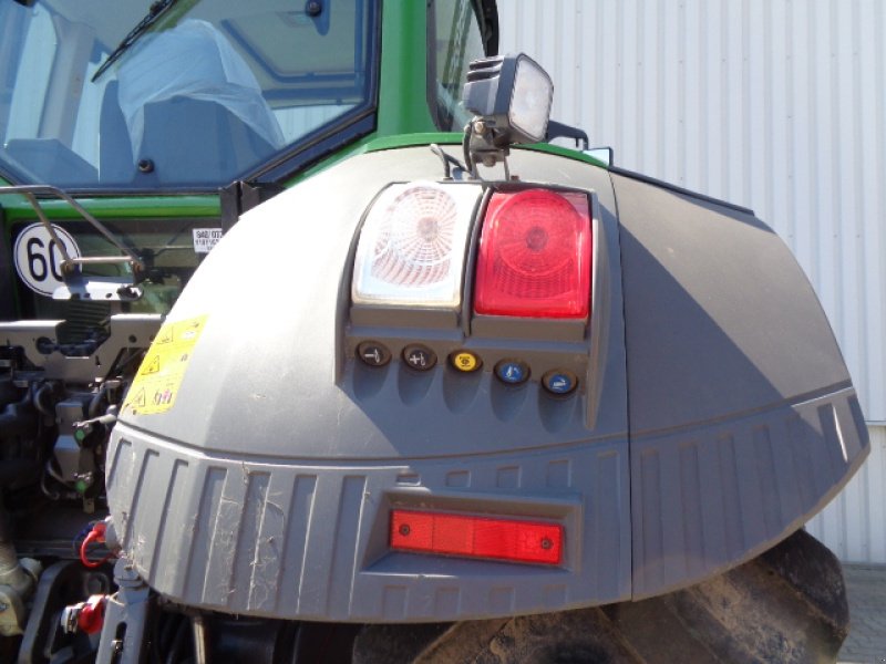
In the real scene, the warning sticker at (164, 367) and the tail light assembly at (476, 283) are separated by 0.44 meters, point to point.
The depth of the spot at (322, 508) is 1.33 meters.
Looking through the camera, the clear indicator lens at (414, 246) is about 1.39 meters away.
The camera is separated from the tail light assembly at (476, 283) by 1.36 meters.
